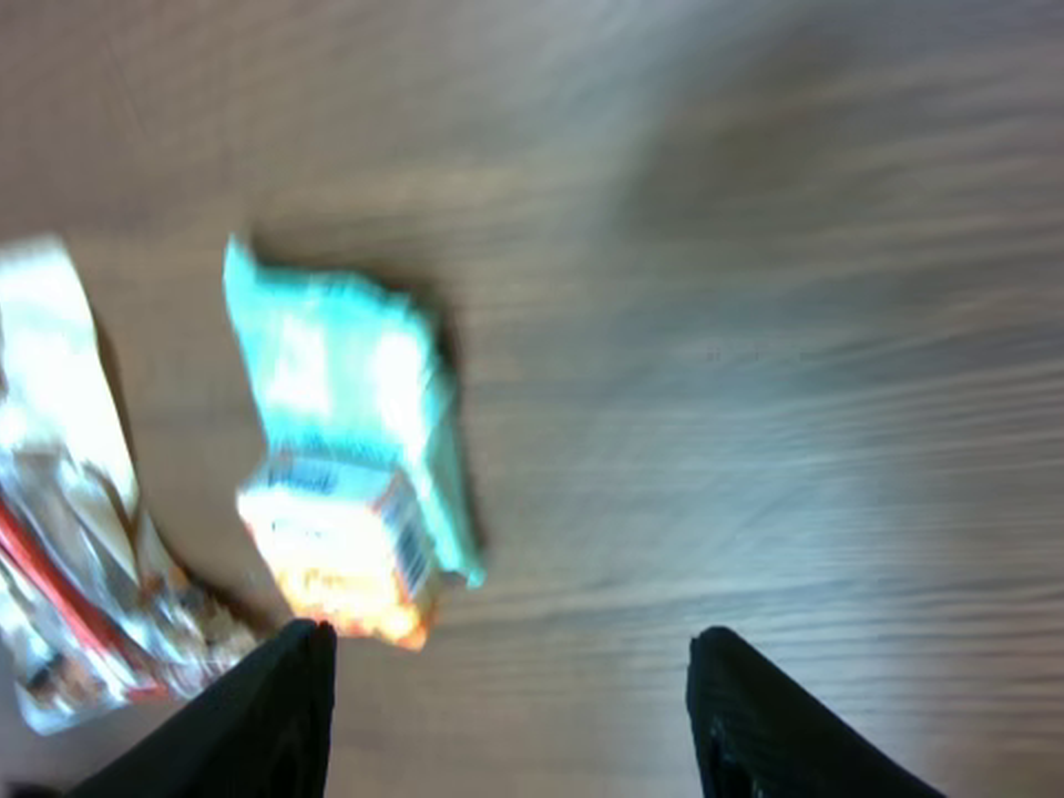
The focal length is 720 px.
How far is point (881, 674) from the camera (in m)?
0.262
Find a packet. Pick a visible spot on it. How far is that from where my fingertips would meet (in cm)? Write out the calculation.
Where the fingertips would meet: at (515, 660), depth ≈ 9.5 cm
Packet: at (353, 510), depth ≈ 22.5 cm
Forward = object depth - fingertip depth = 22.5 - 9.5 = 13.0 cm
Right of the fingertips ≈ -5.1 cm
Down from the fingertips ≈ 0.1 cm
Total distance = √(forward² + right² + down²) = √(13.0² + (-5.1)² + 0.1²) = 14.0 cm
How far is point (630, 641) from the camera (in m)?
0.288
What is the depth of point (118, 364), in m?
0.292
